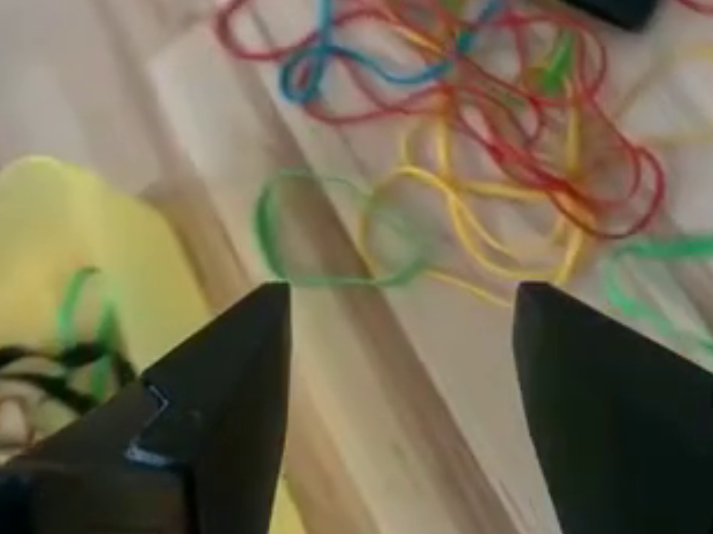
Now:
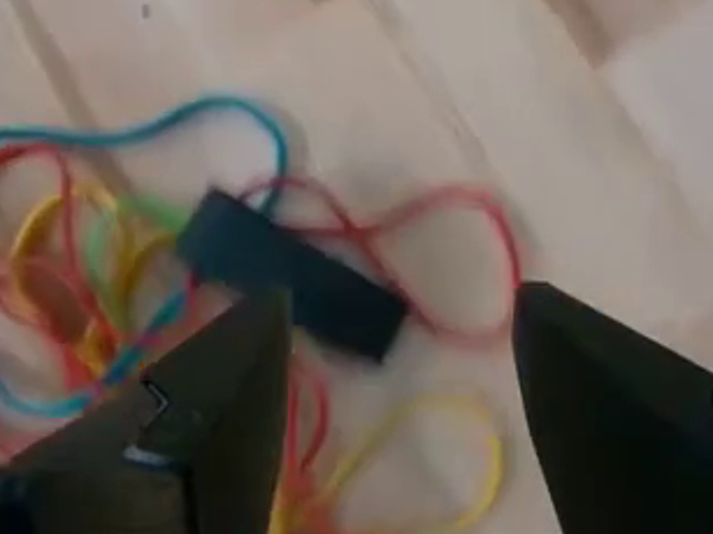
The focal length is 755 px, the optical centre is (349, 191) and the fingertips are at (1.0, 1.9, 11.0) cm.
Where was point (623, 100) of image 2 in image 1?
out of view
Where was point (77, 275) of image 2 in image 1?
out of view
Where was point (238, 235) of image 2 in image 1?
out of view
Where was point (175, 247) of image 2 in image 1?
out of view
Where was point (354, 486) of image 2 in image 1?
[628, 111]
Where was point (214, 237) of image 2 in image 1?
out of view
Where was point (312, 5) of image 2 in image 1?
out of view
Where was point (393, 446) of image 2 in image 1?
[656, 85]
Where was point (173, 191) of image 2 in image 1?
out of view
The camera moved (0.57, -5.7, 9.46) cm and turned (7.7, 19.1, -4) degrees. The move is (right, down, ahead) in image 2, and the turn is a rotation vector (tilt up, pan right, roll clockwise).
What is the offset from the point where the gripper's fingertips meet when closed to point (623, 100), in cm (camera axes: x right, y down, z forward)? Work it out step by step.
Match in image 1: out of view, so can't triangulate
Depth ~ 20.4 cm
Right of the camera = (x - centre x) * depth / focal length = (623 - 349) * 20.4 / 755 = 7.4 cm
Down from the camera = (y - centre y) * depth / focal length = (100 - 191) * 20.4 / 755 = -2.5 cm
Offset = (right, down, depth) - fingertips = (7.4, -2.5, 20.4) - (1.0, 1.9, 11.0) = (6.4, -4.4, 9.4) cm
Between the fingers? no
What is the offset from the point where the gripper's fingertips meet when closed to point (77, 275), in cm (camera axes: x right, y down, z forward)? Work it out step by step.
Match in image 1: out of view, so can't triangulate
Depth ~ 19.4 cm
Right of the camera = (x - centre x) * depth / focal length = (77 - 349) * 19.4 / 755 = -7.0 cm
Down from the camera = (y - centre y) * depth / focal length = (275 - 191) * 19.4 / 755 = 2.2 cm
Offset = (right, down, depth) - fingertips = (-7.0, 2.2, 19.4) - (1.0, 1.9, 11.0) = (-8.0, 0.3, 8.4) cm
Between the fingers? no
